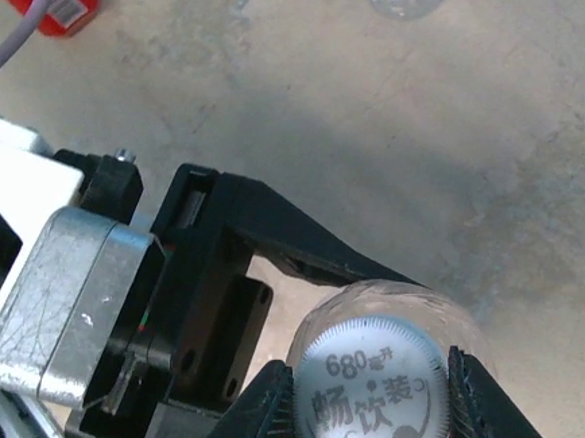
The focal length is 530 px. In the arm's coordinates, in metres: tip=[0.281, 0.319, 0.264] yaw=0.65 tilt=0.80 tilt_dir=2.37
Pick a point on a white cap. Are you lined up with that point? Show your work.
White cap: at (371, 404)
Going straight down, the gripper lands at: (372, 385)
Offset right in the image ≈ 0.000 m
Offset up in the image ≈ -0.003 m
Image right, in the arm's axes = (cos(yaw), sin(yaw)) = (cos(0.65), sin(0.65)) = (0.796, 0.605)
Image up, in the arm's axes = (-sin(yaw), cos(yaw)) = (-0.605, 0.796)
Move = offset right × image right + offset up × image up = 0.000 × (0.796, 0.605) + (-0.003) × (-0.605, 0.796) = (0.002, -0.002) m
Target = tip + move = (0.281, 0.319) + (0.002, -0.002) = (0.283, 0.317) m
Length of the move = √(0.002² + (-0.002)²) = 0.003 m
Lined up (within 0.02 m)? 0.003 < 0.02, so yes
